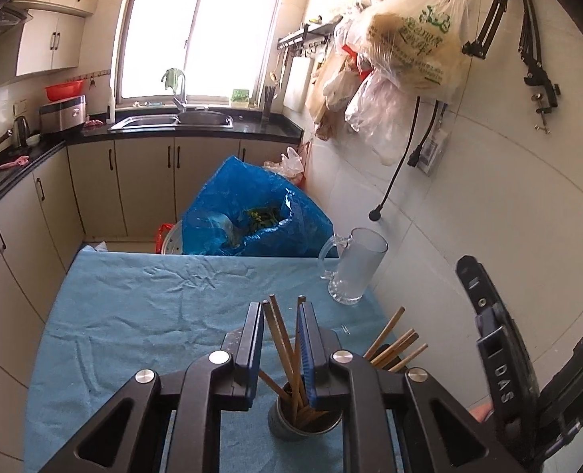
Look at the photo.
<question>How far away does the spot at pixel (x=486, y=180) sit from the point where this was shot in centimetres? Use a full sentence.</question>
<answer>The spot at pixel (x=486, y=180) appears at a camera distance of 36.3 cm.</answer>
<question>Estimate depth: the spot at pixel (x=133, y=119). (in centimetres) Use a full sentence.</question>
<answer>The estimated depth of the spot at pixel (x=133, y=119) from the camera is 125.0 cm.</answer>
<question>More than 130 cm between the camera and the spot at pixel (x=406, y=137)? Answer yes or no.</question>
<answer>No</answer>
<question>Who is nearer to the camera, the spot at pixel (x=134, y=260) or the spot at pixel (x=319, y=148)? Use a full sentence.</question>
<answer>Between the spot at pixel (x=319, y=148) and the spot at pixel (x=134, y=260), the nearer to the camera turns out to be the spot at pixel (x=134, y=260).</answer>
